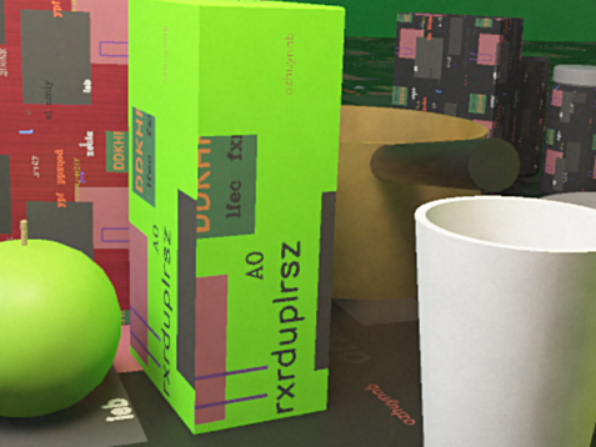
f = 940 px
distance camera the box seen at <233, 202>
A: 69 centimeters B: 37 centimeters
B
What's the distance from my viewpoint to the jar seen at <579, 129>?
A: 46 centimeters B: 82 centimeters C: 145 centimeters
B
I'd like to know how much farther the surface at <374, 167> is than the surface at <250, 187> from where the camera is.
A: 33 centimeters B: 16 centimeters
B
